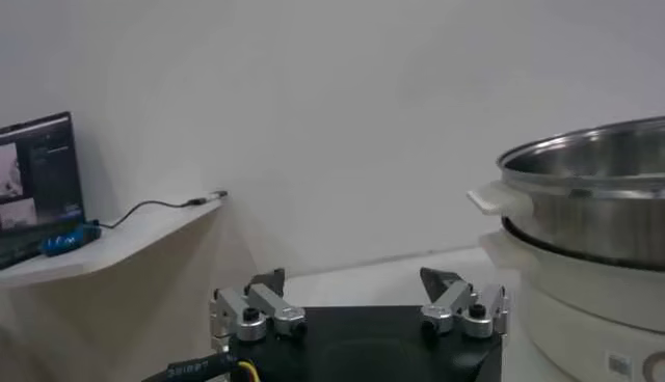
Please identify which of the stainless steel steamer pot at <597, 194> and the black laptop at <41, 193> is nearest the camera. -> The stainless steel steamer pot
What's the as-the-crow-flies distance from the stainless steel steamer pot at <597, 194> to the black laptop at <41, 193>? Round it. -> 39 inches
